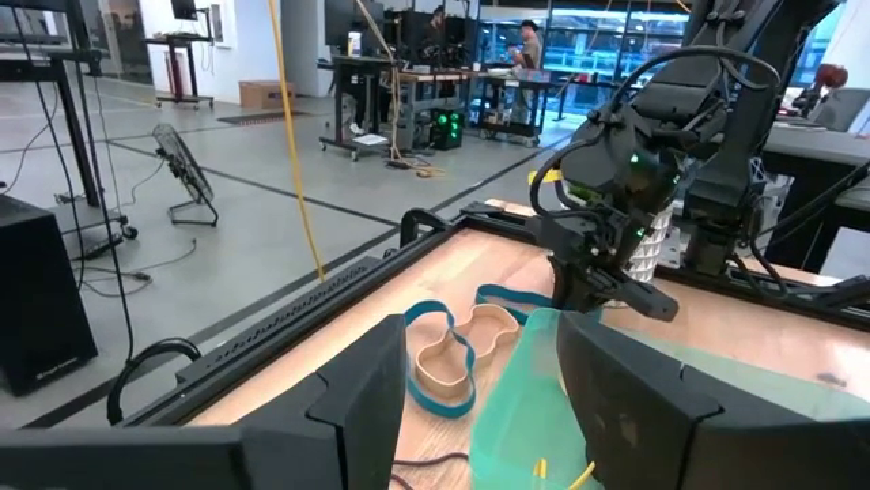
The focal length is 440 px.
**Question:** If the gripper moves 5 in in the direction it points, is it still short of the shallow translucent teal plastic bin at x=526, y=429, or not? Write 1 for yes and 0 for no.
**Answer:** 1

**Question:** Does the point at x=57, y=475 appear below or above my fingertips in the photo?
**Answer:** below

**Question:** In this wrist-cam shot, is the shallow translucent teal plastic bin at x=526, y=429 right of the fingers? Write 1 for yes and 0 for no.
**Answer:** 1

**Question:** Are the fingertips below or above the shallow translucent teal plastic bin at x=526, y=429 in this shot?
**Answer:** above

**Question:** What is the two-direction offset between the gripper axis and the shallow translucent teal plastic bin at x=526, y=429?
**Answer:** right 2.4 in, then down 7.9 in

